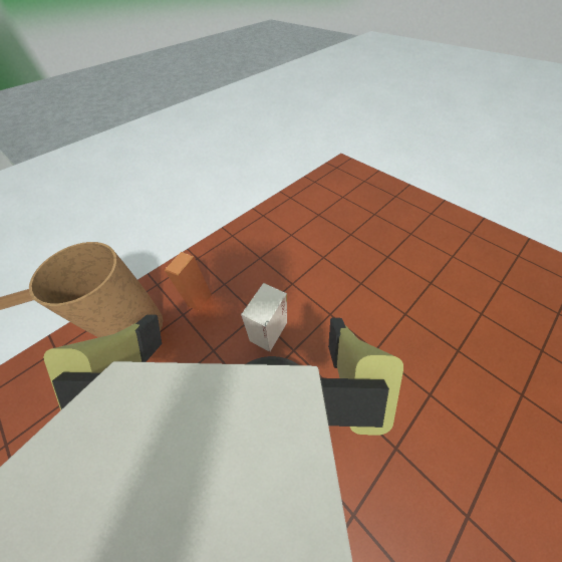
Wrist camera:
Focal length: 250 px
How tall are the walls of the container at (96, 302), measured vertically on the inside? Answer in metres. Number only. 0.08
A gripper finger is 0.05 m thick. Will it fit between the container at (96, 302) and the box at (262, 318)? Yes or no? yes
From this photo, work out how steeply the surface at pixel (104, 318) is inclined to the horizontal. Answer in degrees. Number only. 88
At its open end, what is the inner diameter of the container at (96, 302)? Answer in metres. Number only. 0.05
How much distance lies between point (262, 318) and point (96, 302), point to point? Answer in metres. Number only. 0.10
